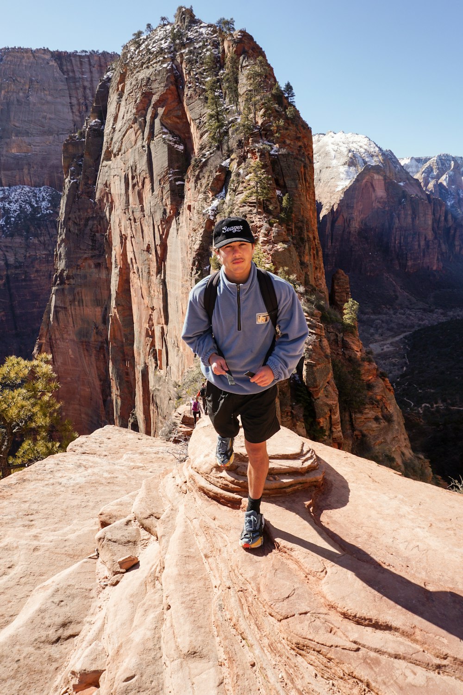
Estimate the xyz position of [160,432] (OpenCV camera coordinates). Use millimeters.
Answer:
(-1836, 2198, 10000)

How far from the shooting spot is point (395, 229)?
78.0 m

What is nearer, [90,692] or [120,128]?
[90,692]

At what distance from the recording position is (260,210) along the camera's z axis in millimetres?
12891

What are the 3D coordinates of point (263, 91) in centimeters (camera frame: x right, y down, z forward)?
(130, -1033, 1550)

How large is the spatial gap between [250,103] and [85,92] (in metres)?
66.1

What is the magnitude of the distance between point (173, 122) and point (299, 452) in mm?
20962

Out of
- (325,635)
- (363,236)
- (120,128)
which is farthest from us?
(363,236)

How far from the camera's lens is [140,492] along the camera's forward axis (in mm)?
4039

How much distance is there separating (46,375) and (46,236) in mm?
56998

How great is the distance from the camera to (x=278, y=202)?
537 inches

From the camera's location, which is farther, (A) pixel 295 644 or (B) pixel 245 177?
(B) pixel 245 177

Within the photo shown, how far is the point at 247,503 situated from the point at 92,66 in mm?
83580

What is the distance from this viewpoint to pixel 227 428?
3117 mm

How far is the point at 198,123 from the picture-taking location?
1845 centimetres

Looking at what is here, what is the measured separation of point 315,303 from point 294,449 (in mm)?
8822

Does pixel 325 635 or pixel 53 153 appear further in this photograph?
pixel 53 153

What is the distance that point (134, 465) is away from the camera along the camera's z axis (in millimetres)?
5586

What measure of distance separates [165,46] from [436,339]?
130ft

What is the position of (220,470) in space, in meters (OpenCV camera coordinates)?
(-0.11, 1.20, 3.75)

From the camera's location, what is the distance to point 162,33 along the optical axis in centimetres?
2331

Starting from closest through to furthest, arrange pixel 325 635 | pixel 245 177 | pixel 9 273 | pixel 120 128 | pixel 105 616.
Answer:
pixel 325 635 → pixel 105 616 → pixel 245 177 → pixel 120 128 → pixel 9 273

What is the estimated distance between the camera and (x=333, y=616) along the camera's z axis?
7.59 ft
